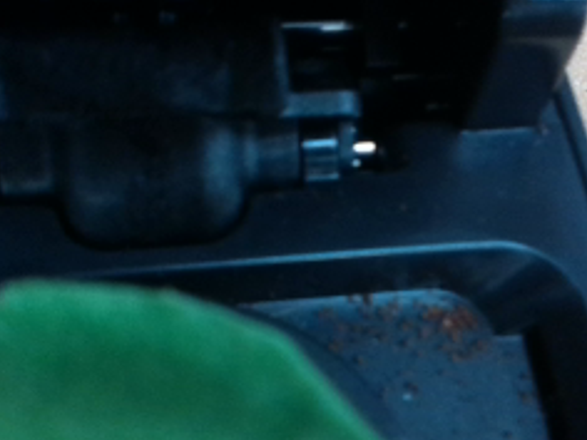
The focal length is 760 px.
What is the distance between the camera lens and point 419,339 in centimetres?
9.9

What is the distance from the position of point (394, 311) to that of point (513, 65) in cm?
3.5

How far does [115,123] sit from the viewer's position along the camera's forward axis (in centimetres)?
9.0

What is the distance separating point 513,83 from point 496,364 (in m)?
0.036

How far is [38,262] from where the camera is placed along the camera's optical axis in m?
0.092

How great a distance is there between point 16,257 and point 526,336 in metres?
0.064

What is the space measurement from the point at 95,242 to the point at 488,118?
0.175 feet

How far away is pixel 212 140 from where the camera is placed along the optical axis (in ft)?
0.301

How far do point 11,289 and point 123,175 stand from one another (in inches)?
0.72

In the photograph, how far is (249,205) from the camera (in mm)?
97

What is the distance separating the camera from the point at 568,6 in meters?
0.086

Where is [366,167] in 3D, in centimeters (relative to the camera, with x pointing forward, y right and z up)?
(10.3, 1.0, 0.7)

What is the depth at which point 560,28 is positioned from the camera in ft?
0.291

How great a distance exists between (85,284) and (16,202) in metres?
0.014

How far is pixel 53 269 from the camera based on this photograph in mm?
92

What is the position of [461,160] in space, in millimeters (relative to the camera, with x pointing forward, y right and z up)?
(101, 23, 8)

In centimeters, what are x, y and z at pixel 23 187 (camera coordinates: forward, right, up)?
(9.4, -3.3, 0.4)

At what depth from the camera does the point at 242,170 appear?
3.74 inches
